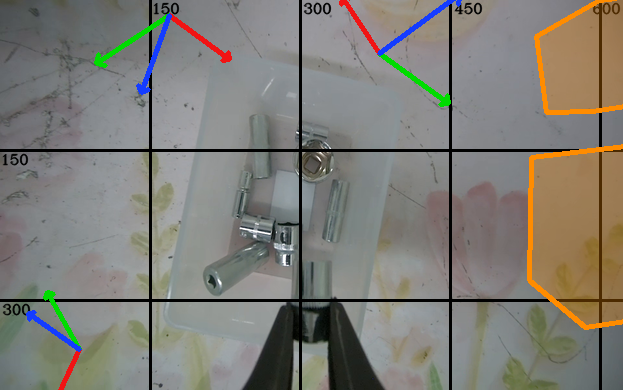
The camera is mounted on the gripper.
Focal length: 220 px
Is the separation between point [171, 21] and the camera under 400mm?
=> yes
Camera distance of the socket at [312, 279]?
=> 91mm
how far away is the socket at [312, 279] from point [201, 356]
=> 169mm
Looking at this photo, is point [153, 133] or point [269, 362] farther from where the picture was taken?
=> point [153, 133]
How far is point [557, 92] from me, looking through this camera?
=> 206mm
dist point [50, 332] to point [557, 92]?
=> 496mm
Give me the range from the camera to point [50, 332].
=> 184mm
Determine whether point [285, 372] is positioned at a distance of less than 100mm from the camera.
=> yes
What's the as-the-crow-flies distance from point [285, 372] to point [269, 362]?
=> 6mm
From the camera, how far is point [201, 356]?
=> 190mm
